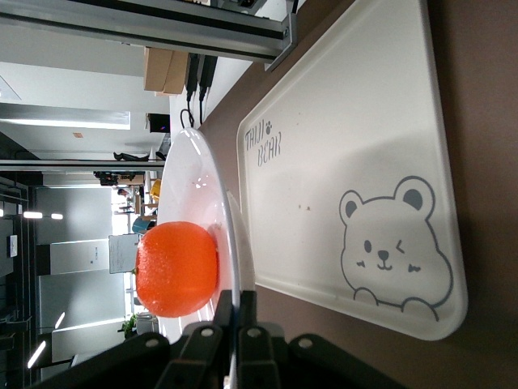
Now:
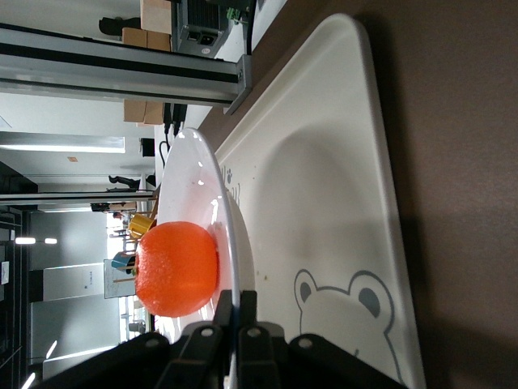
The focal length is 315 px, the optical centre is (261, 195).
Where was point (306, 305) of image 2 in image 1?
[352, 220]
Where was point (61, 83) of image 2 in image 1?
[134, 31]
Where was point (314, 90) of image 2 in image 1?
[368, 36]
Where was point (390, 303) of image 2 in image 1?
[434, 195]
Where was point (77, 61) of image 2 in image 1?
[149, 12]
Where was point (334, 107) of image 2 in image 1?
[388, 47]
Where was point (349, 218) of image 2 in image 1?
[398, 137]
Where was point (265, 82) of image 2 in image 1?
[312, 36]
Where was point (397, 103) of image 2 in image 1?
[448, 36]
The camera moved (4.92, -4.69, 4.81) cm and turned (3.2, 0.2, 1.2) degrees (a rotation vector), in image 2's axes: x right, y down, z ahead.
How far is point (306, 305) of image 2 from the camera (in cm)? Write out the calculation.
In image 1: (352, 220)
Lens distortion: small
With the camera's turn undone = (352, 220) rotated by (-3.2, -0.2, -1.2) degrees = (352, 236)
Parallax in y = 236 - 305 = -69 px
Pixels from centre = 236 - 195 = 41 px
Depth = (focal length * move down - pixels from centre * move ahead) / parallax = (315 * (-4.69) - 41 * 4.81) / (-69) = (-1477.35 - 197.21) / (-69) = -1674.56 / (-69) = 24.3 cm
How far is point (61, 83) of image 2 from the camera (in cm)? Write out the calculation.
In image 1: (134, 31)
Lens distortion: small
With the camera's turn undone = (134, 31) rotated by (-3.2, -0.2, -1.2) degrees = (133, 55)
Parallax in x = 133 - 61 = 72 px
Pixels from centre = 133 - 261 = -128 px
Depth = (focal length * move right - pixels from centre * move ahead) / parallax = (315 * 4.92 - (-128) * 4.81) / 72 = (1549.8 - (-615.68)) / 72 = 2165.48 / 72 = 30.1 cm
